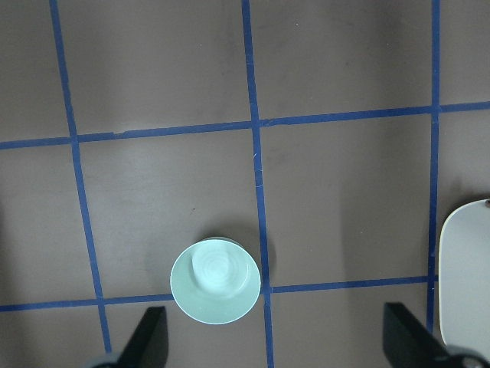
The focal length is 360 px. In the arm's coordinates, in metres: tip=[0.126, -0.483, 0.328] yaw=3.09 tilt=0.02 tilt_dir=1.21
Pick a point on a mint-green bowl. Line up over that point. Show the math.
Mint-green bowl: at (215, 276)
Spot straight below the gripper: (258, 197)
Offset right in the picture: about -0.064 m
Offset up in the picture: about -0.113 m
Picture right, in the arm's axes = (cos(yaw), sin(yaw)) = (cos(3.09), sin(3.09)) = (-0.999, 0.052)
Picture up, in the arm's axes = (-sin(yaw), cos(yaw)) = (-0.052, -0.999)
Move = offset right * picture right + offset up * picture up = -0.064 * (-0.999, 0.052) + (-0.113) * (-0.052, -0.999) = (0.070, 0.110) m
Goal = tip + move = (0.126, -0.483) + (0.070, 0.110) = (0.196, -0.373) m
Distance to move = sqrt(0.070^2 + 0.110^2) = 0.130 m
Lined up already (within 0.02 m)? 0.130 >= 0.02, so no
